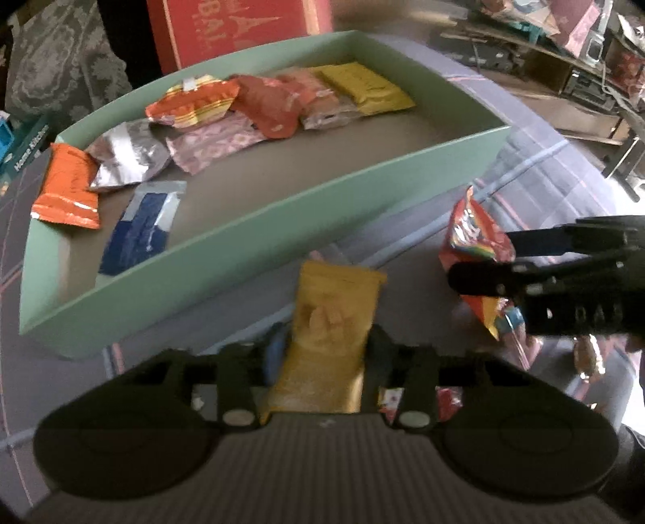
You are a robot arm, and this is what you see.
whats closer to the camera the silver pack at x=127, y=157 or the grey plaid cover at x=544, y=161 Answer: The silver pack is nearer.
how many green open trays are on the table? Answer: just one
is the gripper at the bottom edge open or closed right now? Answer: open
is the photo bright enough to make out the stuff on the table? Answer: Yes, the lighting is a bit dim but the items are still easy to make out.
